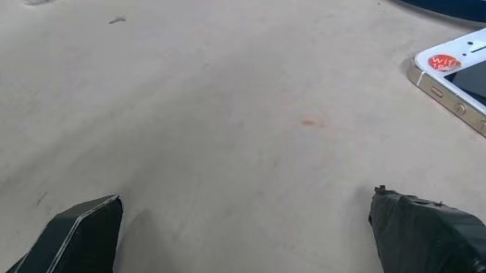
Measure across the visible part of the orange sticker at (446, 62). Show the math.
Actual size ≈ 1.2 cm
Edges: (429, 62), (460, 62)
Size in the image = 460 − 429 = 31 px
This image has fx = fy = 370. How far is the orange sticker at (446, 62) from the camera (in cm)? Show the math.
Depth = focal length × actual size ÷ size in the image = 370 × 1.2 ÷ 31 = 14.3 cm
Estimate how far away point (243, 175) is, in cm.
11.8
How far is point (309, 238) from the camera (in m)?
0.102
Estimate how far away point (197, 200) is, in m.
0.113
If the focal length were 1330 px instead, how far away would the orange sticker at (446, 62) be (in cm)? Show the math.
Depth = focal length × actual size ÷ size in the image = 1330 × 1.2 ÷ 31 = 51.5 cm
